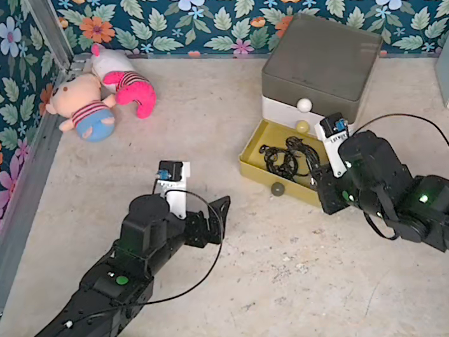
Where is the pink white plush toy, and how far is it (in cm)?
(117, 72), 105.8 cm
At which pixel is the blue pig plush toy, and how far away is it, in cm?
(77, 96), 105.3 cm
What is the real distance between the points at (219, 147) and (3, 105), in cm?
47.5
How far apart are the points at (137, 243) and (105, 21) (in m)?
0.716
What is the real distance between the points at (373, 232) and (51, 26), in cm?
91.6
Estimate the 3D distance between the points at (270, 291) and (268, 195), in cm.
19.0
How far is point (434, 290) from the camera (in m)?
0.862
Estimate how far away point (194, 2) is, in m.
1.142
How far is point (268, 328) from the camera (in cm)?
81.9
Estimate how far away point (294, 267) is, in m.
0.887
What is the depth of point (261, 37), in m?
1.221
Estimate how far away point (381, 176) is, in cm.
59.9
